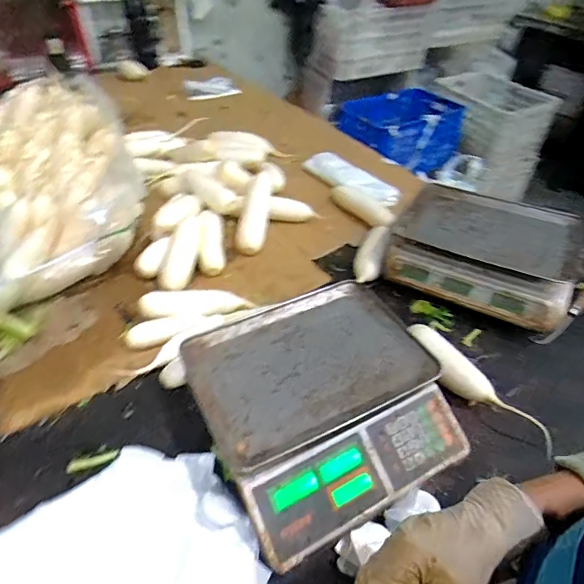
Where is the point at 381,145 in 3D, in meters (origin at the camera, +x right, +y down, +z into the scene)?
(0.425, -0.693, 2.027)

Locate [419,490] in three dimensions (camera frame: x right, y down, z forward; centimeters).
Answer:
(16.8, 26.2, 56.7)

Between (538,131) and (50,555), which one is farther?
(538,131)

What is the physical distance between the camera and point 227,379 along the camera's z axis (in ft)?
1.986

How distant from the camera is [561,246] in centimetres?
76.3

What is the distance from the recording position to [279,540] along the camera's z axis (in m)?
0.507

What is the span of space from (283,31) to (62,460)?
188.5 cm

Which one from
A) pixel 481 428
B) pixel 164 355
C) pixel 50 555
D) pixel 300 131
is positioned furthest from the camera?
pixel 300 131

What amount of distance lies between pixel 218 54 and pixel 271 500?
209.5 centimetres

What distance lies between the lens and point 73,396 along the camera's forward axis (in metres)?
0.709

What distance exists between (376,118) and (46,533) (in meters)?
1.911

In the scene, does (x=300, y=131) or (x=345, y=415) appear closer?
(x=345, y=415)

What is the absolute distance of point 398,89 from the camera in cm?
206.0

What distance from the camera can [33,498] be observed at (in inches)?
23.31

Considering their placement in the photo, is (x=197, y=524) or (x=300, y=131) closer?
(x=197, y=524)

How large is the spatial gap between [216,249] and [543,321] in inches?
25.26

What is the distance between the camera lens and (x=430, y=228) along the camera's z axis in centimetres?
85.2

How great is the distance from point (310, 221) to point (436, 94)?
1358 mm

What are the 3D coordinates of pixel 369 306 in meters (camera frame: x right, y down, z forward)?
(0.127, 0.024, 0.703)

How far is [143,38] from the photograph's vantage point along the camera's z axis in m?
1.678

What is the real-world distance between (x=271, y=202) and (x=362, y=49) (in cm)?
121.7

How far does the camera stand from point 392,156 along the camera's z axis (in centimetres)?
206.5

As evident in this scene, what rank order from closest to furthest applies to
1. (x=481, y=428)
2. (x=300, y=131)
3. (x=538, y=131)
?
(x=481, y=428) < (x=300, y=131) < (x=538, y=131)
